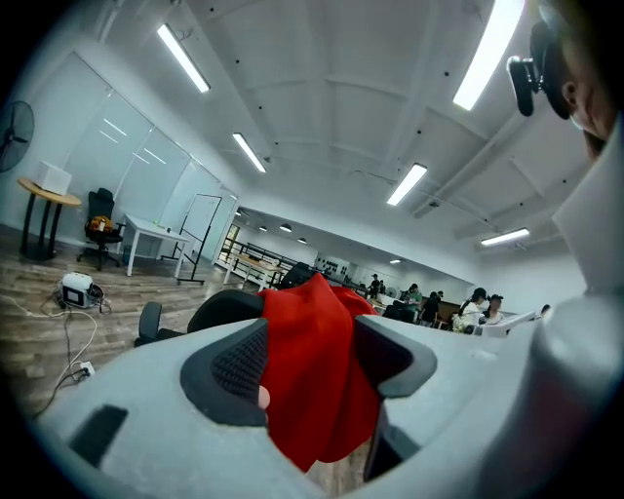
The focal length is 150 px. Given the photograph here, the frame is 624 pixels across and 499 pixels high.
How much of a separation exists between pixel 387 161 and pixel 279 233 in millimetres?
4629

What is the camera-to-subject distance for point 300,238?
5759 millimetres

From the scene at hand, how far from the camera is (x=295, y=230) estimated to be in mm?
5803

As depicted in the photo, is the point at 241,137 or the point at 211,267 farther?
the point at 211,267

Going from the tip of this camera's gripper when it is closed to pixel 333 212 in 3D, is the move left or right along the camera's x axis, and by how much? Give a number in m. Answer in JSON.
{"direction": "right", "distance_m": 0.628}

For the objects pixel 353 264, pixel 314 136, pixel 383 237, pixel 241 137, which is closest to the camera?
pixel 241 137

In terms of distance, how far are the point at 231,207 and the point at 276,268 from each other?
2710 millimetres

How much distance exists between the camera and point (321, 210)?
4.266 m

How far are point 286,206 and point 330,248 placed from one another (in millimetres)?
2271

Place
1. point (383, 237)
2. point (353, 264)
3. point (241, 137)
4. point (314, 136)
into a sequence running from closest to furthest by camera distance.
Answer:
1. point (241, 137)
2. point (314, 136)
3. point (383, 237)
4. point (353, 264)

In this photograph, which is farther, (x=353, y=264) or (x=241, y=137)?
(x=353, y=264)

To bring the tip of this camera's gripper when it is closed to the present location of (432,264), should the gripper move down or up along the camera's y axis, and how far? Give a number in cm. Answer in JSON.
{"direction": "down", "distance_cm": 46.5}

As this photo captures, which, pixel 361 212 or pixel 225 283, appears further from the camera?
pixel 361 212

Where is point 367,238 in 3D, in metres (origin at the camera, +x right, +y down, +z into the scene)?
(1.553, -0.252, 4.012)

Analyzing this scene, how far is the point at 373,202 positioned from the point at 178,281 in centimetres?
510.3

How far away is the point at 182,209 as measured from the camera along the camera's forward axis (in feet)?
9.215

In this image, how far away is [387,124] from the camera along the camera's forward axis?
78.20 inches

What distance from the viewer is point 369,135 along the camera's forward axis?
2.396m

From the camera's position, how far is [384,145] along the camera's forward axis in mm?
2463

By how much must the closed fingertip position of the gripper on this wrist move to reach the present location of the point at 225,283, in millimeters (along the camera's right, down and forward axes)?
(-2096, 818, 3100)

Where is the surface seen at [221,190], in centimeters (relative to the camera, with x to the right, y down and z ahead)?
(-265.0, -166.7, 377.3)

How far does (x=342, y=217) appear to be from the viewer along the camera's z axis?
13.658ft

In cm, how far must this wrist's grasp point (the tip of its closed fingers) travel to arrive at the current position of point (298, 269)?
320.0

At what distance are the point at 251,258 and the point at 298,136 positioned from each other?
3190mm

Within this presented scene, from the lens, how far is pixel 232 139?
3.155 m

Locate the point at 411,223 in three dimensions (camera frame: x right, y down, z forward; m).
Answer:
(2.965, -0.700, 3.864)

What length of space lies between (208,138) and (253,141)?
45.14 inches
